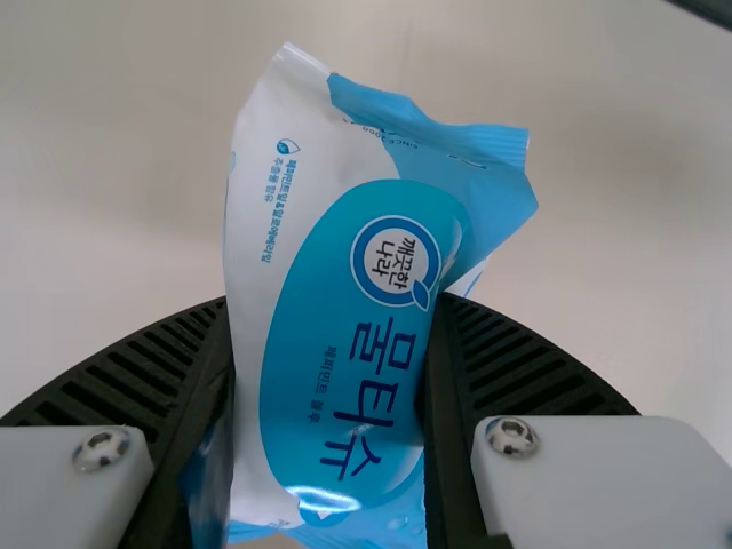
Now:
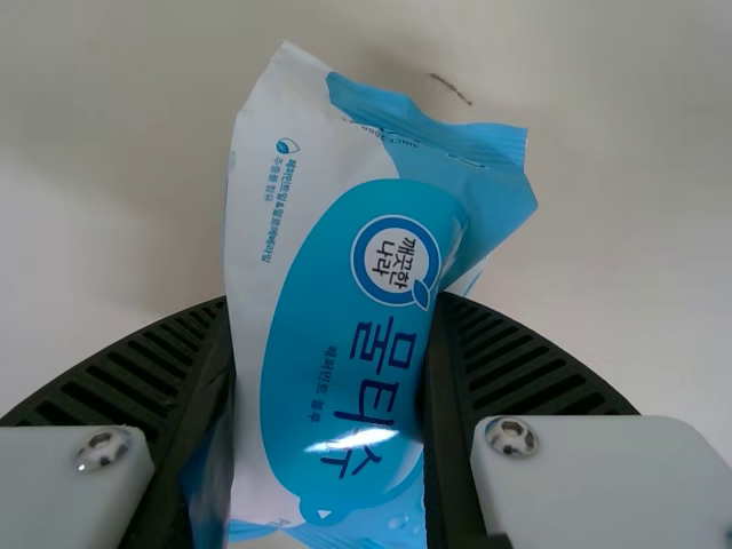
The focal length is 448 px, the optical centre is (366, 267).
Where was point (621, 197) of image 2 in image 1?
[524, 246]
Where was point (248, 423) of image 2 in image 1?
moved
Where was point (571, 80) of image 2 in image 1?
hidden
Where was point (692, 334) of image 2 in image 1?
[597, 323]
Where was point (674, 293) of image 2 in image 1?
[577, 298]
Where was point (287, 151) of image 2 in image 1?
moved
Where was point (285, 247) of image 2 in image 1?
moved
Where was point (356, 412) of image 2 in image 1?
moved
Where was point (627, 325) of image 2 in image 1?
[550, 328]
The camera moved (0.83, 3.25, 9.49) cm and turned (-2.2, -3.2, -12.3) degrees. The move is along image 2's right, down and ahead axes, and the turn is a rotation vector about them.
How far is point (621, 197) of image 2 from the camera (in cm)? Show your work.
In image 1: (524, 246)
Lens distortion: small
Without the rotation = (524, 246) rotated by (2.2, 3.2, 12.3) degrees = (555, 266)
Parallax in y = 266 - 197 = 69 px
Pixels from centre = 266 - 267 = -1 px
Depth = (focal length * move down - pixels from centre * move ahead) / parallax = (448 * 3.25 - (-1) * 9.49) / 69 = (1456 - (-9.49)) / 69 = 1465.49 / 69 = 21.2 cm
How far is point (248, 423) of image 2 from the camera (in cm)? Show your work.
In image 1: it moved, so can't triangulate
Depth: about 10.4 cm
